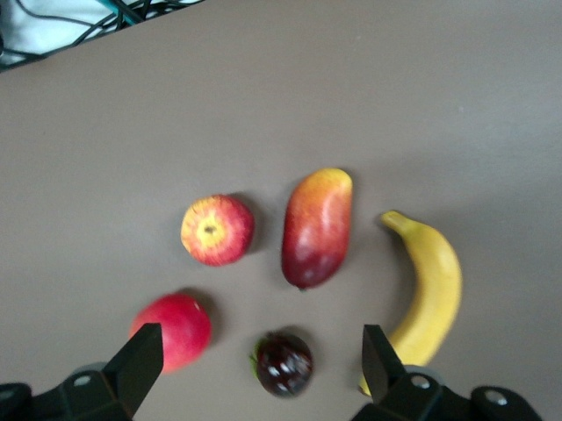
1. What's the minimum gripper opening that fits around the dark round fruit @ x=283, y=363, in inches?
The real-world width of the dark round fruit @ x=283, y=363 is close to 2.3 inches.
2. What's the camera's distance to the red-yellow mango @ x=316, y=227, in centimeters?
Seen from the camera, the red-yellow mango @ x=316, y=227 lies at a depth of 31.3 centimeters.
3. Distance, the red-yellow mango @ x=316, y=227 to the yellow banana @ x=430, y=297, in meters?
The estimated distance from the yellow banana @ x=430, y=297 to the red-yellow mango @ x=316, y=227 is 0.132 meters.
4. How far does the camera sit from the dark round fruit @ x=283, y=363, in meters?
From where the picture was taken, the dark round fruit @ x=283, y=363 is about 0.328 meters away.
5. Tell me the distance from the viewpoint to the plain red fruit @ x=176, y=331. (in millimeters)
In this image, the depth of the plain red fruit @ x=176, y=331 is roughly 327 millimeters.
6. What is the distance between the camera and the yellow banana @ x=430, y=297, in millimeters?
Measured from the camera, the yellow banana @ x=430, y=297 is 326 millimeters away.
